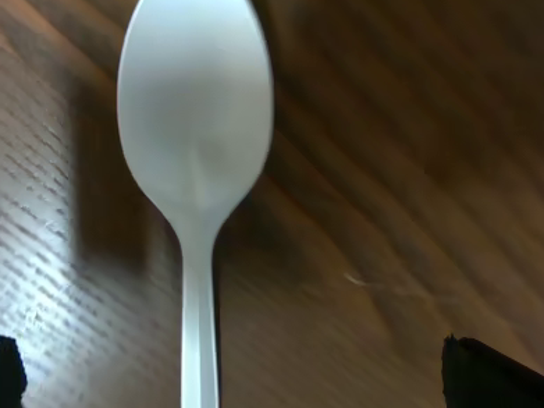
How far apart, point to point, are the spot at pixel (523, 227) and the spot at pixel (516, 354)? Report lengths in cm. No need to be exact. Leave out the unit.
4
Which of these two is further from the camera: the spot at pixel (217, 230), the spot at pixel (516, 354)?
spot at pixel (516, 354)
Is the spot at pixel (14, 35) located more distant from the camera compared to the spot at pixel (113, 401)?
no
